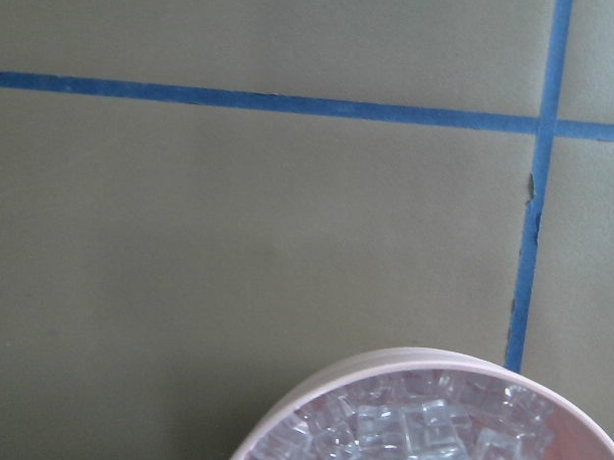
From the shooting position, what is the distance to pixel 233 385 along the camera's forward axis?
0.977 feet

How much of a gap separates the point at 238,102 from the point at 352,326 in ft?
0.509

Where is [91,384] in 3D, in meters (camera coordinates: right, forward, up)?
(-0.138, 0.301, -0.099)

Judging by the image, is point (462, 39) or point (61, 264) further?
point (61, 264)

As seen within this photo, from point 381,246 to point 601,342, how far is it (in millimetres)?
151

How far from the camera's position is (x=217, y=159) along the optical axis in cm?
28.5

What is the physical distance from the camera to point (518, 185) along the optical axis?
11.05 inches

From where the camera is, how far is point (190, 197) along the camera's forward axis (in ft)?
0.945

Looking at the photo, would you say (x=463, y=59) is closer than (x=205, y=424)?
Yes

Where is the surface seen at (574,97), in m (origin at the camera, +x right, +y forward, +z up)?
(0.160, 0.275, 0.079)

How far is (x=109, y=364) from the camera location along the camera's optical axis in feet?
0.982

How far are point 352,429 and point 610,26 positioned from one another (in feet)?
0.903

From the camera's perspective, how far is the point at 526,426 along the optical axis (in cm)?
22.9

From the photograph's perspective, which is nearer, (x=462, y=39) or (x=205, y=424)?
(x=462, y=39)

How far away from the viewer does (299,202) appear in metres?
0.286

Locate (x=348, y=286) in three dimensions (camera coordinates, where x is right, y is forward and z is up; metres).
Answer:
(0.026, 0.290, -0.035)

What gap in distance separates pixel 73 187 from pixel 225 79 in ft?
0.379

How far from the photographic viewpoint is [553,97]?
275 mm

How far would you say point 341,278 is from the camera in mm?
290

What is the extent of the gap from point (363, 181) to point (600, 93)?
15.1cm

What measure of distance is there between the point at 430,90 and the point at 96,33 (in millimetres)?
204
